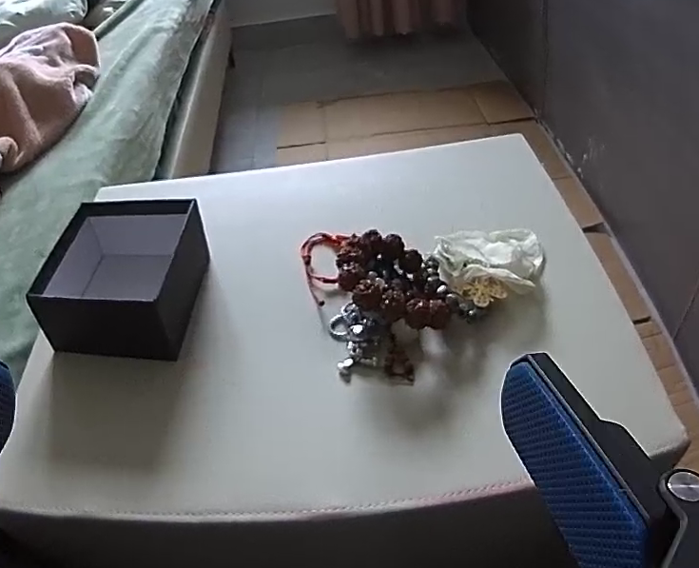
Is the separation between the empty box and the camera under 700 mm? Format: JSON -> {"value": true}
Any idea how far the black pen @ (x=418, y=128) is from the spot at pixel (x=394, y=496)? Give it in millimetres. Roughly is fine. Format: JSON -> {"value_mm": null}
Quick one: the spot at pixel (x=403, y=460) nearer the lens than the spot at pixel (x=432, y=92)? Format: JSON -> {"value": true}
please estimate depth for the spot at pixel (x=301, y=253)
Give it in millimetres. Roughly is fine. Format: JSON -> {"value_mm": 470}
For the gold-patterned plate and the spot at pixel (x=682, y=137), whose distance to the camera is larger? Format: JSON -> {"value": null}
